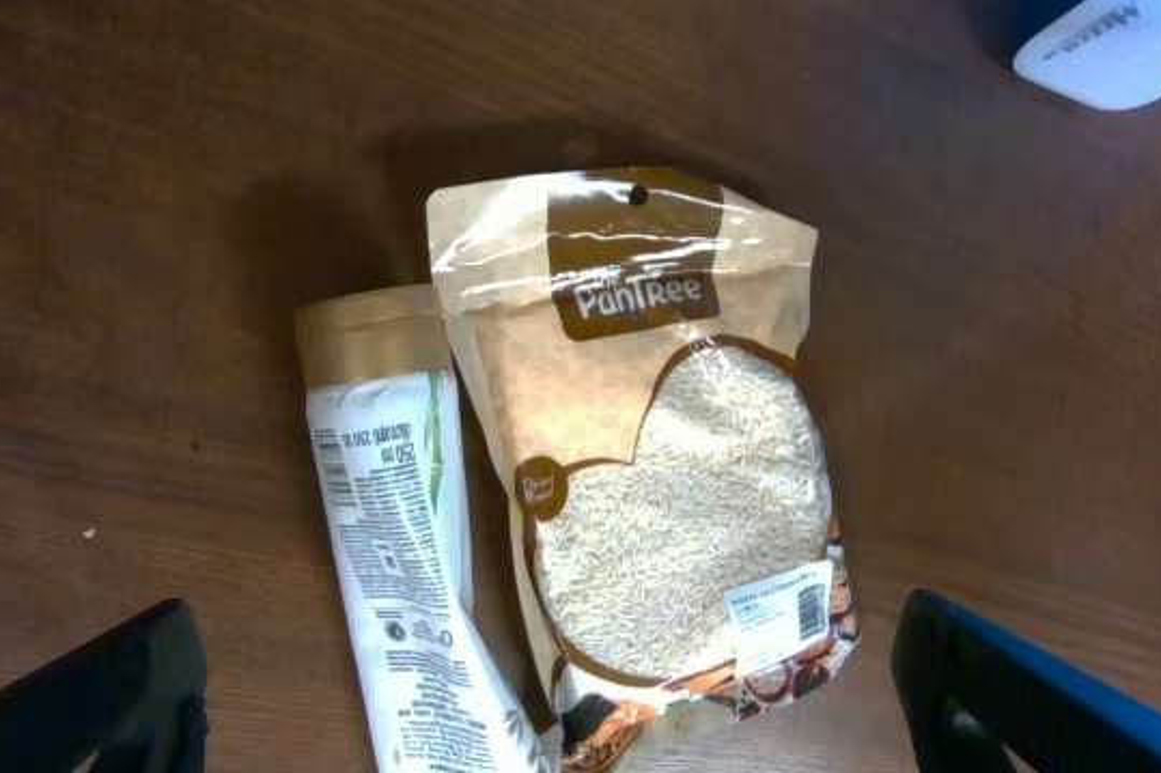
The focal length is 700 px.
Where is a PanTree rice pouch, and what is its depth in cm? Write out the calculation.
Position in the image: (621, 276)
Endpoints: (602, 170), (744, 718)
Span in the image = √((744 - 602)² + (718 - 170)²) = 566 px
True span ≈ 22.4 cm
Depth = focal length × true span / span in the image = 700 × 22.4 / 566 = 27.7 cm
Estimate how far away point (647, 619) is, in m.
0.267
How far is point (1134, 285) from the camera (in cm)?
38.2
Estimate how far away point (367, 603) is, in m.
0.229
